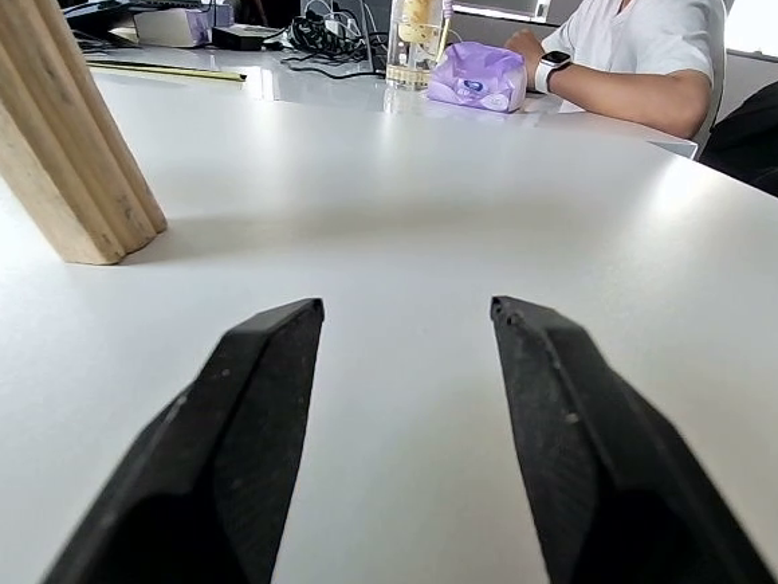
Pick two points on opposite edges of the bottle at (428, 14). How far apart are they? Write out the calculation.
Real size ≈ 9.3 cm
Opposite edges: (392, 11), (449, 17)
Size in pixels = √((449 − 392)² + (17 − 11)²) = 57 px
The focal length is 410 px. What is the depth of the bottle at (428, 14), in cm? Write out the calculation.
Depth = focal length × real size / size in pixels = 410 × 9.3 / 57 = 66.9 cm
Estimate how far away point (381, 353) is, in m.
0.151
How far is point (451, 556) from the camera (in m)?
0.097
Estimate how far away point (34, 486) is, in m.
0.103
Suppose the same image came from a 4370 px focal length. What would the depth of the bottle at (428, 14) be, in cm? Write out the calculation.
Depth = focal length × real size / size in pixels = 4370 × 9.3 / 57 = 713.0 cm
